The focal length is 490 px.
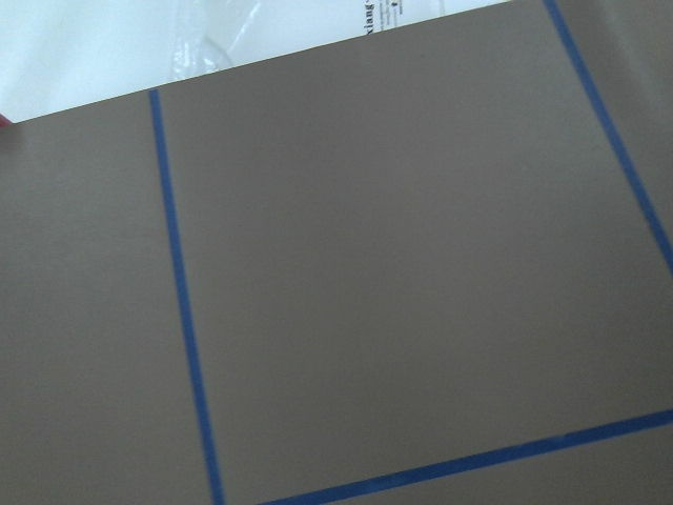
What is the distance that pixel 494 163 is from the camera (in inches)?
16.97

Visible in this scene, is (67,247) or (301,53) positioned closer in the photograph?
(67,247)

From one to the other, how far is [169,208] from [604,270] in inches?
14.79

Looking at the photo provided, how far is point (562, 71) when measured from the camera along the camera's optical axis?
1.482 feet

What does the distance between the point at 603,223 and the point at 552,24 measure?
0.202 m

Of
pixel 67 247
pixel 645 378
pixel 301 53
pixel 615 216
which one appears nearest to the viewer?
pixel 645 378

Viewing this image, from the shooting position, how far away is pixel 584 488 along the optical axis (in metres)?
0.352

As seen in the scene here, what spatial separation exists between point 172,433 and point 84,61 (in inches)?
18.88

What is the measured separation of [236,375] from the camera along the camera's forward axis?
1.304 ft

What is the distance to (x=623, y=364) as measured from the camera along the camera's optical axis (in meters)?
0.374

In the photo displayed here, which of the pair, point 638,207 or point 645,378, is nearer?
point 645,378

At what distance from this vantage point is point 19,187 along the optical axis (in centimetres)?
46.2

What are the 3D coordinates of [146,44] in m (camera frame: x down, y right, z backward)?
(-0.259, -0.234, -0.600)

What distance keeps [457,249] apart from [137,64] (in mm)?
446

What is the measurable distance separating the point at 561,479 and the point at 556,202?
0.716 feet

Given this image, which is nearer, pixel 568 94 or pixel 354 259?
pixel 354 259

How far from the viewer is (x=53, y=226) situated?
44.8 centimetres

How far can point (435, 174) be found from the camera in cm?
43.2

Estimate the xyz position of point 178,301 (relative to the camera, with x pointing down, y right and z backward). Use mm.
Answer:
(39, -136, -419)

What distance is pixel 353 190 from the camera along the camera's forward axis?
0.434 metres

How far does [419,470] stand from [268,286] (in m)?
0.187

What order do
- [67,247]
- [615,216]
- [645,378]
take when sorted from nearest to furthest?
[645,378] → [615,216] → [67,247]

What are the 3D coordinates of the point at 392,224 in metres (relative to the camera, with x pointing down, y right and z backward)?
(-0.027, 0.048, -0.422)
